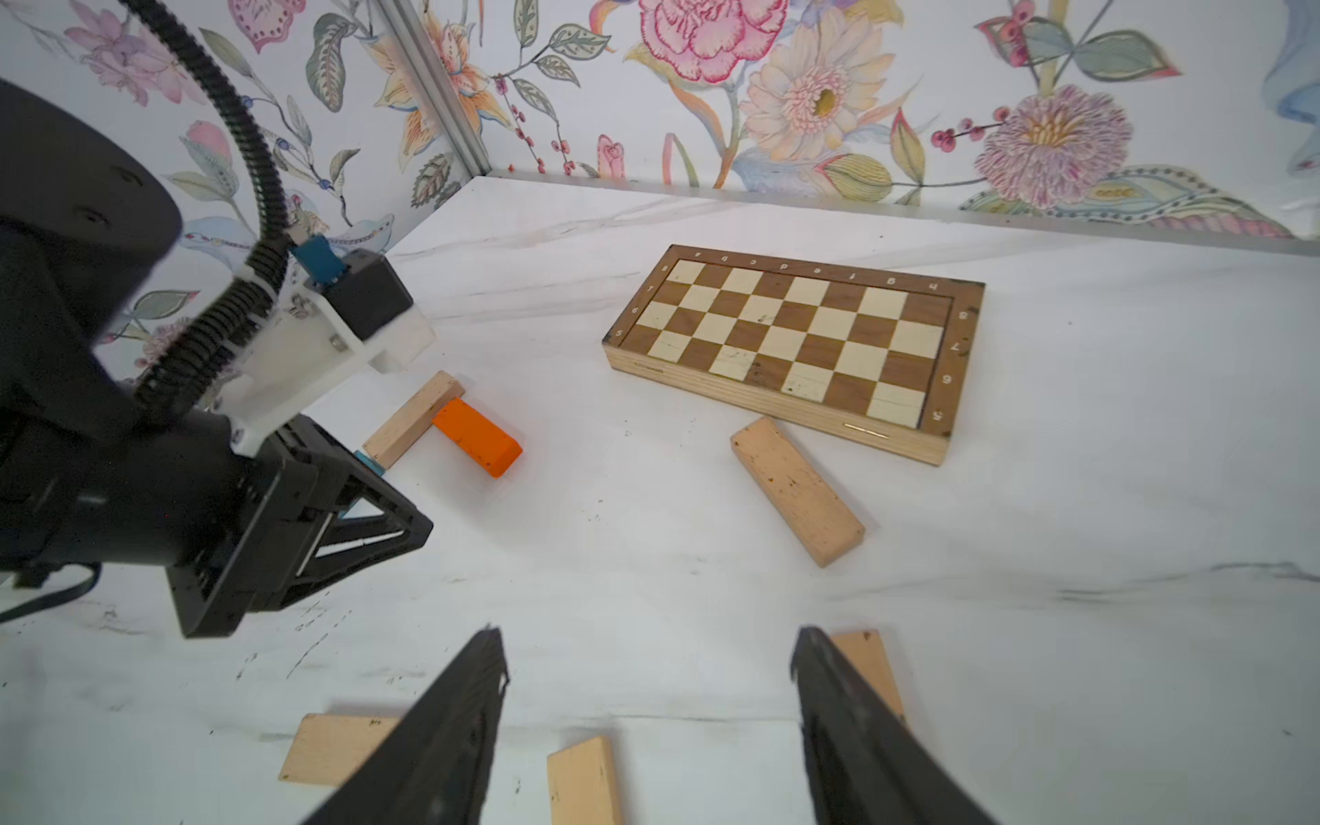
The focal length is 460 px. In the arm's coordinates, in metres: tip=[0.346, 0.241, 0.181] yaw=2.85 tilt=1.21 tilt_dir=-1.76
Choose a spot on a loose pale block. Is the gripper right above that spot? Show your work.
Loose pale block: pixel (581, 779)
Where the gripper would land: (736, 759)
Offset right in the picture ≈ -0.071 m
Offset up in the picture ≈ -0.007 m
Picture right, in the arm's axes = (cos(yaw), sin(yaw)) = (cos(2.85), sin(2.85)) = (-0.958, 0.287)
Picture up, in the arm's axes = (-sin(yaw), cos(yaw)) = (-0.287, -0.958)
Move = offset right · picture right + offset up · picture up = -0.071 · (-0.958, 0.287) + (-0.007) · (-0.287, -0.958) = (0.070, -0.014) m
Goal = tip + move = (0.346, 0.241) + (0.070, -0.014) = (0.416, 0.227) m
Distance to move = √(0.070² + (-0.014)²) = 0.071 m
Lined up (within 0.02 m)? 0.071 ≥ 0.02, so no
